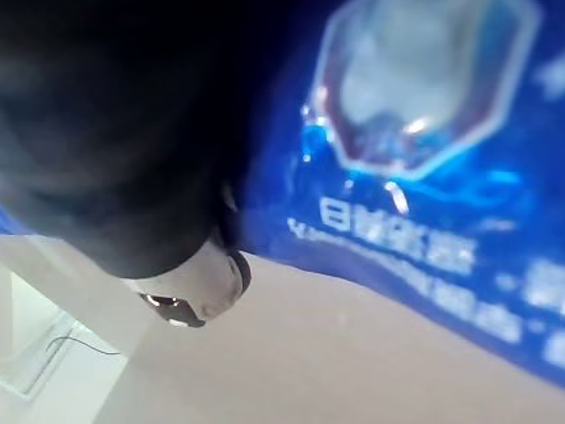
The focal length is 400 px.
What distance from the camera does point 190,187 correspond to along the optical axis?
85 millimetres

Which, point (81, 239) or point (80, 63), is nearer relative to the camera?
point (80, 63)

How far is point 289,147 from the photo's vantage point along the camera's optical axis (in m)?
0.079

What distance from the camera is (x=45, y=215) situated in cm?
8.0

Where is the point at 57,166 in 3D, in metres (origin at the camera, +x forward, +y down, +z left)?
(0.069, -0.009, 0.042)

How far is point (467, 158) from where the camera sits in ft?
0.256

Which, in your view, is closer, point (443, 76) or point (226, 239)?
point (443, 76)

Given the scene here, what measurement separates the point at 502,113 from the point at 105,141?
68 millimetres

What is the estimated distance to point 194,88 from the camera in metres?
0.075

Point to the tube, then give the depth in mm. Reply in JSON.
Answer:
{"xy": [471, 117], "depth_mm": 78}

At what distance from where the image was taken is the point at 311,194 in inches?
3.34

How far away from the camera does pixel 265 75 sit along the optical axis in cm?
7.7

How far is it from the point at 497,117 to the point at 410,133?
0.046 feet

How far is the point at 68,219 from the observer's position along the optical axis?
80mm

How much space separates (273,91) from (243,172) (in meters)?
0.018

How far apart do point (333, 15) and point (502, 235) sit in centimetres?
4.7

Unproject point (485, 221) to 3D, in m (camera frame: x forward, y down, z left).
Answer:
(0.077, 0.002, -0.036)
